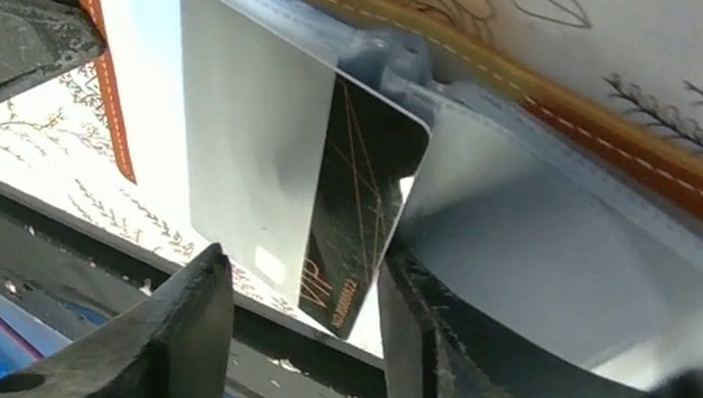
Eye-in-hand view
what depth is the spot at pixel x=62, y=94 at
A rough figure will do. 204 millimeters
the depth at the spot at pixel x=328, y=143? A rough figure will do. 129 millimeters
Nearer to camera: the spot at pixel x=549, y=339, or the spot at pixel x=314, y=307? the spot at pixel x=549, y=339
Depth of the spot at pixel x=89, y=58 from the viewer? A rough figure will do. 156 millimeters
